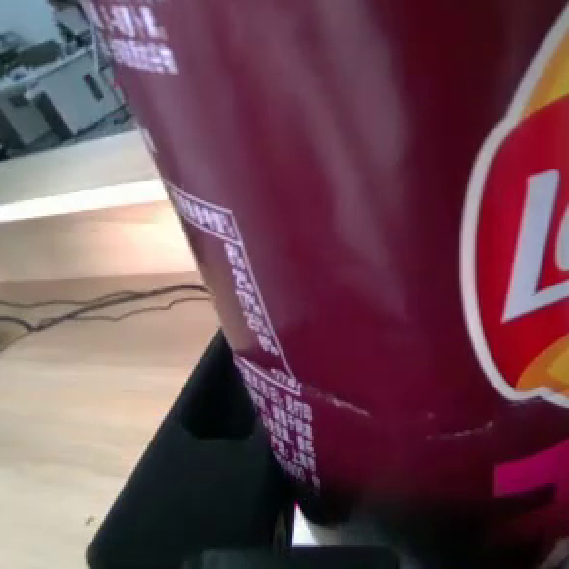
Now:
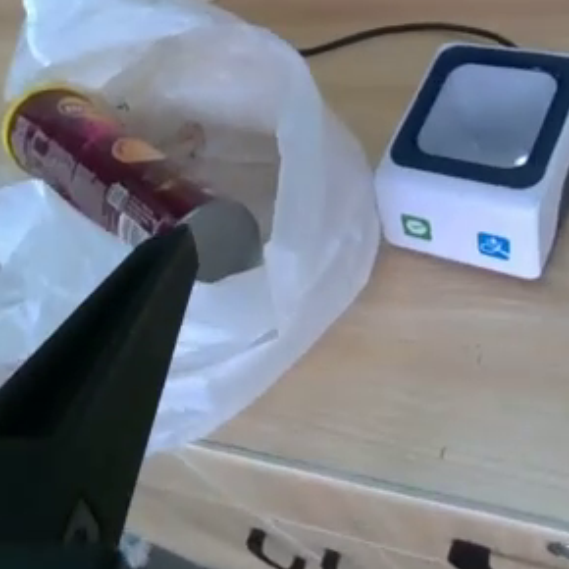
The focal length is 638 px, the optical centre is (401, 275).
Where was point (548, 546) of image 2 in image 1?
out of view
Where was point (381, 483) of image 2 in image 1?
out of view
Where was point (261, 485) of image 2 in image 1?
out of view
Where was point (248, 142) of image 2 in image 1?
out of view
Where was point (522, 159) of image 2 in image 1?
out of view
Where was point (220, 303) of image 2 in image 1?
out of view
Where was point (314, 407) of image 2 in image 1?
out of view
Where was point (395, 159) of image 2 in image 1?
out of view
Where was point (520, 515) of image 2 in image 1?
out of view
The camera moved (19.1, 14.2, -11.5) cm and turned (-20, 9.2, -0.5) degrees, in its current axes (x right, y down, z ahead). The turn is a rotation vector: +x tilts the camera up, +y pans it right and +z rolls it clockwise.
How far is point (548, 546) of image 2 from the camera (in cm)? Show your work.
In image 1: out of view, so can't triangulate
Estimated depth ≈ 28.3 cm
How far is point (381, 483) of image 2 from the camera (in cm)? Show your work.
In image 1: out of view, so can't triangulate
Estimated depth ≈ 29.3 cm
